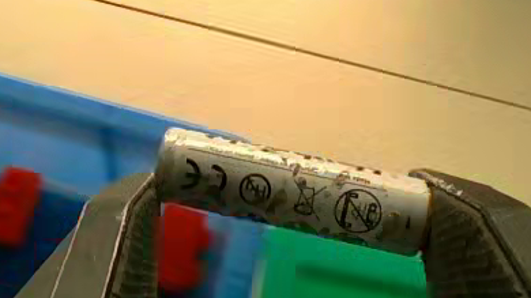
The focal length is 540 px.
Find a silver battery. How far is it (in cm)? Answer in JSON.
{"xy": [315, 195], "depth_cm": 9.2}
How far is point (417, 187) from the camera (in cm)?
9.2
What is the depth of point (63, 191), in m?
0.231
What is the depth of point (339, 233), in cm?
9.2
